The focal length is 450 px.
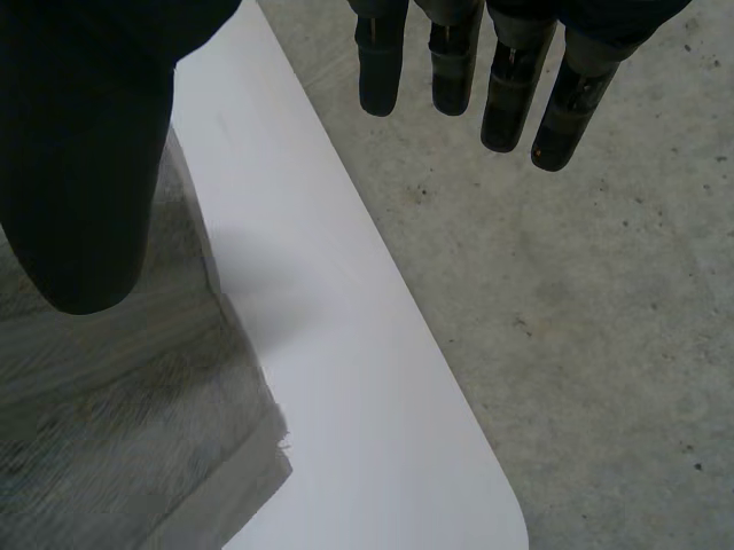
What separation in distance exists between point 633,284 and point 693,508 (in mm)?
273

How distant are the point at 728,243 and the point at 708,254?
22 millimetres

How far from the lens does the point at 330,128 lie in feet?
2.010

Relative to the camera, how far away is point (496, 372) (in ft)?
1.909

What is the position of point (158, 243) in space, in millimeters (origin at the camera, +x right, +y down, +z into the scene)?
(-112, -15, 246)

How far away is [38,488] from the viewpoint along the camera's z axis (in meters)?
0.148

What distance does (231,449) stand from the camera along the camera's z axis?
0.221m

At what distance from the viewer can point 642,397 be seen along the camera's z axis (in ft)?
1.729

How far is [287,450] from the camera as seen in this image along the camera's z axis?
0.829 feet

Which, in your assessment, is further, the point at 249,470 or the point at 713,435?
the point at 713,435

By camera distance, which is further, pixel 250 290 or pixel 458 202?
pixel 458 202

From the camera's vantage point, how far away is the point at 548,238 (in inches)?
21.23

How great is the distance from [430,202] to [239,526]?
1.487 ft

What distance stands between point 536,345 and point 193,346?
44.9 centimetres

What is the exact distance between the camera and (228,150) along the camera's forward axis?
0.358 meters

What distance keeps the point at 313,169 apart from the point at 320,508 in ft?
1.164

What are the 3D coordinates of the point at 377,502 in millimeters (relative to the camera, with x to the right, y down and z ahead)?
(10, 156, 304)

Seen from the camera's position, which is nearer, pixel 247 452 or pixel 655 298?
pixel 247 452

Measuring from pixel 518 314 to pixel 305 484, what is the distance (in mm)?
390

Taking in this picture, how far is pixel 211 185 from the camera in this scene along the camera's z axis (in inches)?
12.44

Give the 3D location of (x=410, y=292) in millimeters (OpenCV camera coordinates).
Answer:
(63, 29, 605)

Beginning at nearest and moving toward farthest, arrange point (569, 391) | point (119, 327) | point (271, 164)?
1. point (119, 327)
2. point (271, 164)
3. point (569, 391)

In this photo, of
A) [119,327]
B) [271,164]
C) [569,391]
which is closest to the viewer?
[119,327]
